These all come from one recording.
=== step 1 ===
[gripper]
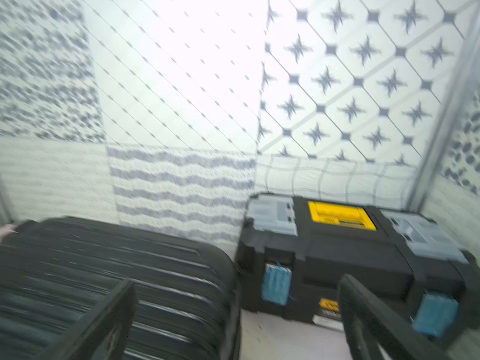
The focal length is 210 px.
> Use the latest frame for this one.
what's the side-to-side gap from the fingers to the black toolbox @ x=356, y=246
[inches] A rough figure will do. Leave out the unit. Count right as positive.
+8
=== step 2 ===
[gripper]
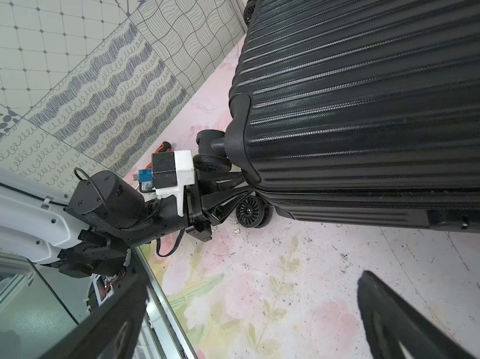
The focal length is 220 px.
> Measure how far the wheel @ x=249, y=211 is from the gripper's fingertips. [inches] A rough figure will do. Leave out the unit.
12
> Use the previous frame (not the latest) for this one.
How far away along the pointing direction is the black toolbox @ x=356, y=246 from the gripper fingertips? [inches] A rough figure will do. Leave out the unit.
8
